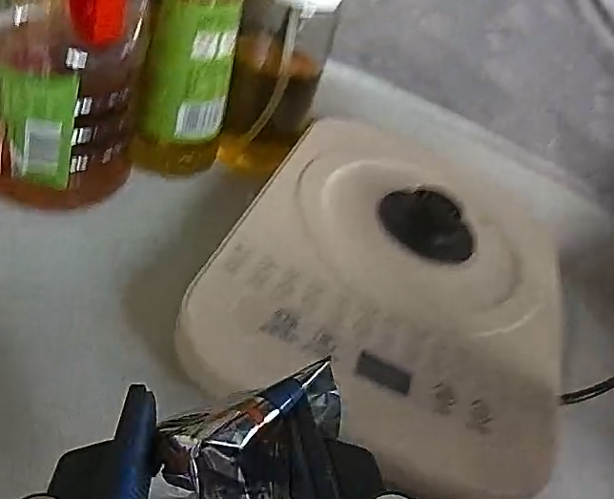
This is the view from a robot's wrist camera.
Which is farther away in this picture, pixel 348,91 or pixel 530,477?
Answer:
pixel 348,91
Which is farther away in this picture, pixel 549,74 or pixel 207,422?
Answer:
pixel 549,74
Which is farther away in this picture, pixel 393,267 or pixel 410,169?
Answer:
pixel 410,169
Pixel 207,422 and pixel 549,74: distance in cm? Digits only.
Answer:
31.8
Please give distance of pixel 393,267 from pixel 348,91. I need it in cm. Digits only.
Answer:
15.1
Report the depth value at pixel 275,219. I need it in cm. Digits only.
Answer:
27.6
